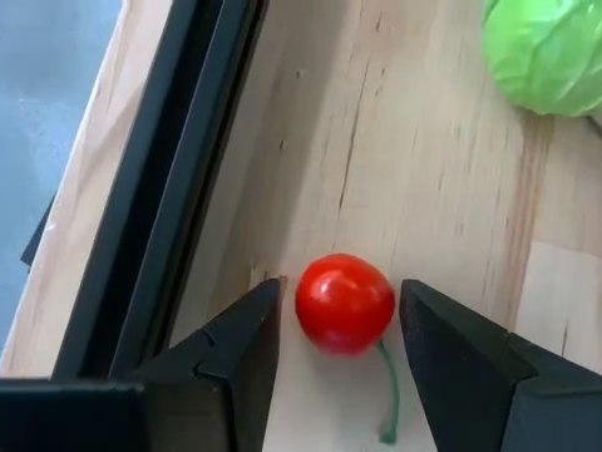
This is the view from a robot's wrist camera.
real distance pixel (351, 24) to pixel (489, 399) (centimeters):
10.6
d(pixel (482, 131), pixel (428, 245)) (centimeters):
3.7
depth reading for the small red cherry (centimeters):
9.5
